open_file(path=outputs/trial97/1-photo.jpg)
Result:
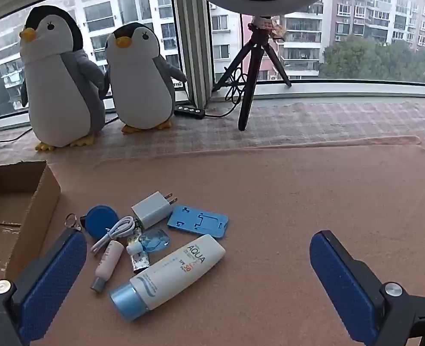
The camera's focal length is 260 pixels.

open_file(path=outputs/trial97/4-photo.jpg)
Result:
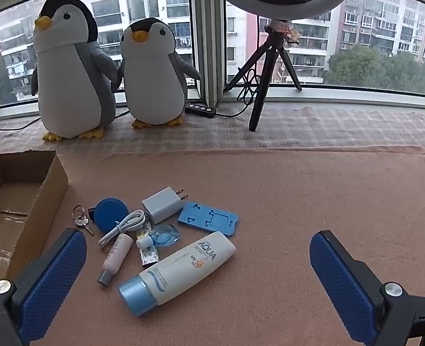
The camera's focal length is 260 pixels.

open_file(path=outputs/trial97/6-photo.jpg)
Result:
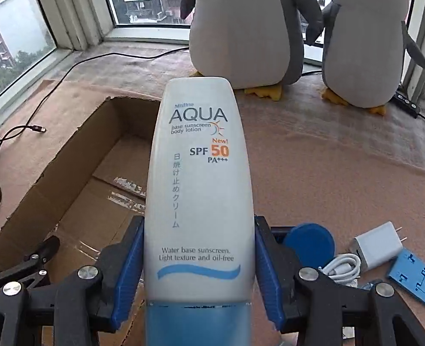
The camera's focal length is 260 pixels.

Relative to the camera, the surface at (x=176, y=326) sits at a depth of 9 cm.
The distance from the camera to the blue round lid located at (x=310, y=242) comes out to 22 cm.
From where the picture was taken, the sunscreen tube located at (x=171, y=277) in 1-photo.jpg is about 28 cm away.
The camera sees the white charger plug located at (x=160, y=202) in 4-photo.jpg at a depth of 36 cm.
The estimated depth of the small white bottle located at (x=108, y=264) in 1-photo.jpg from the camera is 30 cm.
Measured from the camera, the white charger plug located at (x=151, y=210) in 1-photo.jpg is 35 cm away.
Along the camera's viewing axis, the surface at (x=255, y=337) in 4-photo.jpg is 24 cm out.
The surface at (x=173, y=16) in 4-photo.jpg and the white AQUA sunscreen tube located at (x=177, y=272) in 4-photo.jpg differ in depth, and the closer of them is the white AQUA sunscreen tube located at (x=177, y=272) in 4-photo.jpg.
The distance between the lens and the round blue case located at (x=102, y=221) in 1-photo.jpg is 34 cm.
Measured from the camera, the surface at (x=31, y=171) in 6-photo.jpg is 33 cm away.
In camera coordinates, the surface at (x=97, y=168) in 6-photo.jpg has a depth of 31 cm.
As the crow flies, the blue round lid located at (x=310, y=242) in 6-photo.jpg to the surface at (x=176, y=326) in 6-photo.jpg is 16 cm.
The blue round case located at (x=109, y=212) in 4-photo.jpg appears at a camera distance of 34 cm.
